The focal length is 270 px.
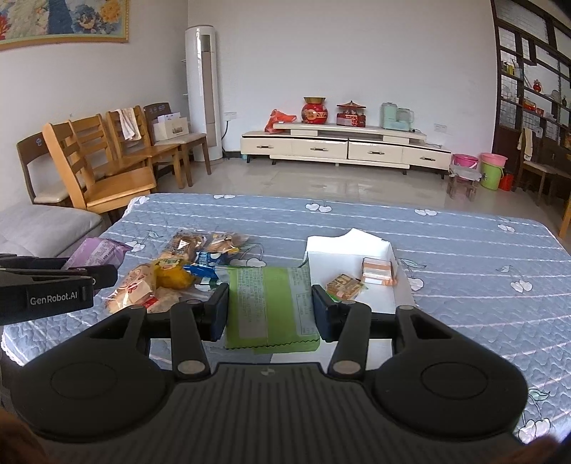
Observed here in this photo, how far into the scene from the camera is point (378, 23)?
6.163 ft

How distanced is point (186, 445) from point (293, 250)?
45.6cm

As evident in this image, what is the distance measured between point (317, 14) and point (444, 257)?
2.730 meters

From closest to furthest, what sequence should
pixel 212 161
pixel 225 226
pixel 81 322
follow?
pixel 81 322, pixel 225 226, pixel 212 161

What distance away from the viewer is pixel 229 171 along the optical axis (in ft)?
8.572

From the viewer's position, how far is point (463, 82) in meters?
1.879

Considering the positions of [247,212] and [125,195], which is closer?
[247,212]

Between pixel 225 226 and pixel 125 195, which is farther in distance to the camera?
pixel 125 195

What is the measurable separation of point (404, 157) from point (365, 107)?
633mm

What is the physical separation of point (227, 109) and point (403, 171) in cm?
204.6

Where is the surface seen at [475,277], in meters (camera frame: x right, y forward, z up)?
(0.361, 0.376, -0.084)

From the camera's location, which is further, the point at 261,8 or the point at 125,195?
the point at 261,8

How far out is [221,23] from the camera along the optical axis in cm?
226.7

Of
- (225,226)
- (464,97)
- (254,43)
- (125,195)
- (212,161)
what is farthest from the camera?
(212,161)

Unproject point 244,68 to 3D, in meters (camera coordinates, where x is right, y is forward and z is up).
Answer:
(-0.335, 2.508, 1.774)

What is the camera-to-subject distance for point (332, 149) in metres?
2.506

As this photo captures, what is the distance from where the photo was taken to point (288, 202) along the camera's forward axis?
66.9cm

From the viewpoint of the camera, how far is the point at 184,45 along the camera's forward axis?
2357 millimetres

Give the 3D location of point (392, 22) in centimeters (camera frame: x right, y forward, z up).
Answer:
(114.8, 182.1, 205.5)

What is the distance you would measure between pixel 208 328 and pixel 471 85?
10.141 ft

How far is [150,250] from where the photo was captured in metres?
0.503

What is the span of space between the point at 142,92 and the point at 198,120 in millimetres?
742

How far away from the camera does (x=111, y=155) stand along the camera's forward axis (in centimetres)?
178.2
